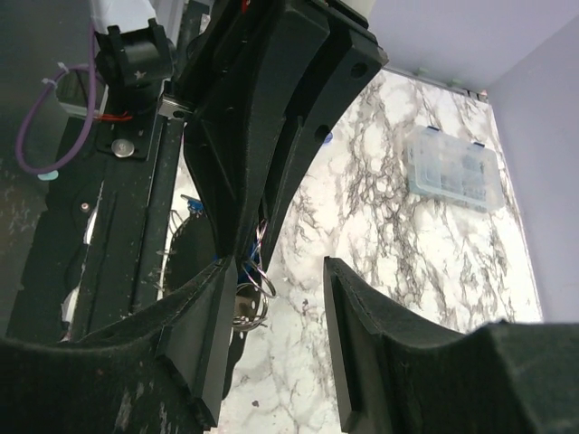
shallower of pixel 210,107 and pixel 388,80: Pixel 210,107
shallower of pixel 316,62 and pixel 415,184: Pixel 316,62
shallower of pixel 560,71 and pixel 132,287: Pixel 132,287
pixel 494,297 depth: 26.0 inches
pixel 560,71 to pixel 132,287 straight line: 35.7 inches
